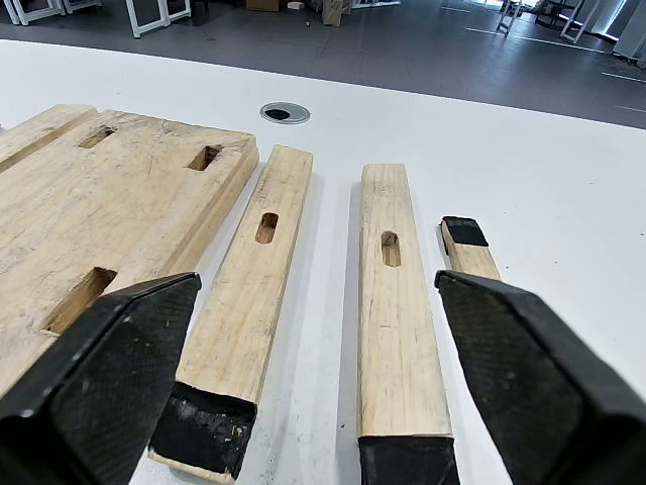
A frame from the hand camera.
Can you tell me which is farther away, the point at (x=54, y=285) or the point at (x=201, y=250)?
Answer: The point at (x=201, y=250).
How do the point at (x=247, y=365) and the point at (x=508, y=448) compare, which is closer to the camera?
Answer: The point at (x=508, y=448).
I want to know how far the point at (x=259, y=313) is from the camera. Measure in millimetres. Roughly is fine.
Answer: About 152mm.
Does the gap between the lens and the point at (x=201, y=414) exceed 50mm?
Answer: Yes.
